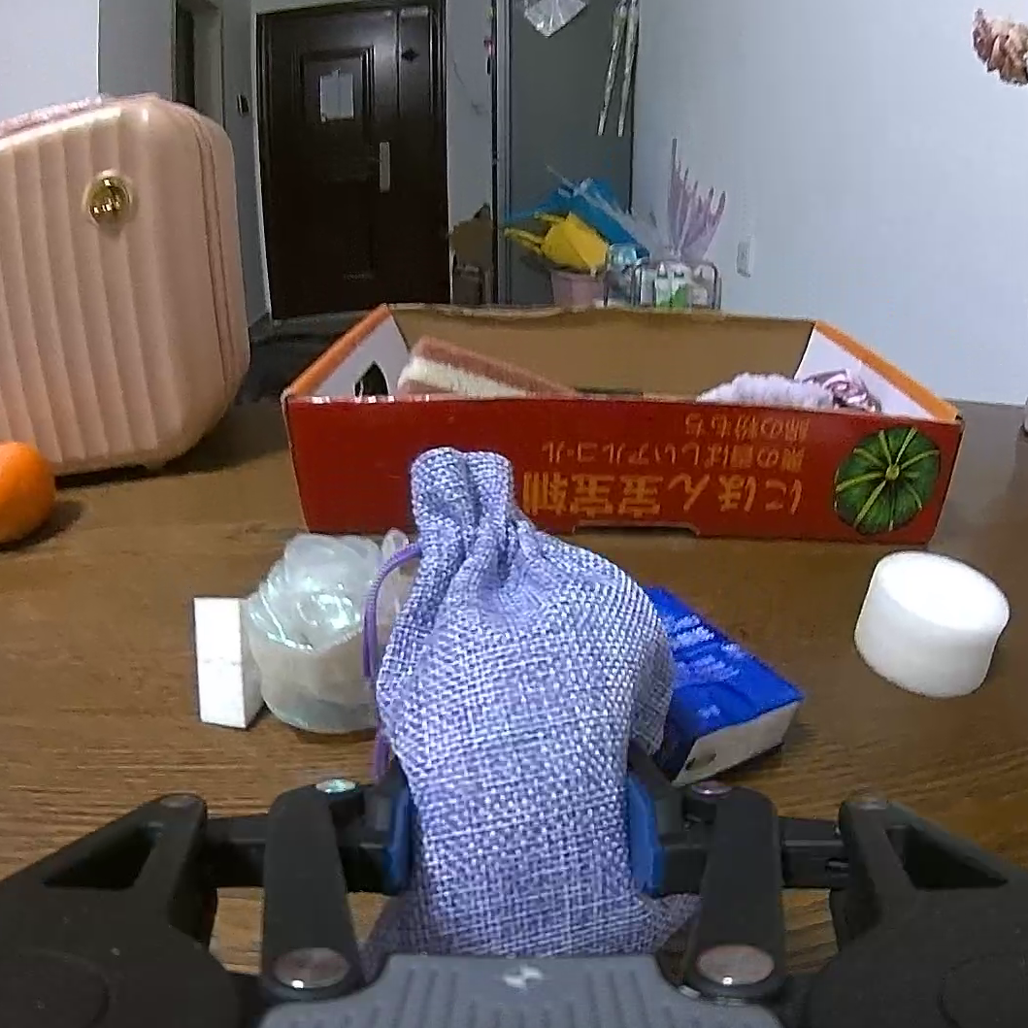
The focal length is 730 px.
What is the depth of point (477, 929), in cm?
11.2
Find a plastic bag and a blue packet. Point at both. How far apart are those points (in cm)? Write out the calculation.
Plastic bag: pixel (306, 611), depth ≈ 21.0 cm
Blue packet: pixel (732, 708), depth ≈ 20.2 cm
Gap in the image plane ≈ 12.8 cm
Depth gap = 21.0 - 20.2 = 0.8 cm
Distance = sqrt(gap in the image plane^2 + depth gap^2) = sqrt(12.8^2 + 0.8^2) = 12.8 cm
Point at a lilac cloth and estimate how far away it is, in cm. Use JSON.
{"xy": [527, 659], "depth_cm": 13.1}
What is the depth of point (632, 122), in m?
2.492
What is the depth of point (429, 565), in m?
0.155
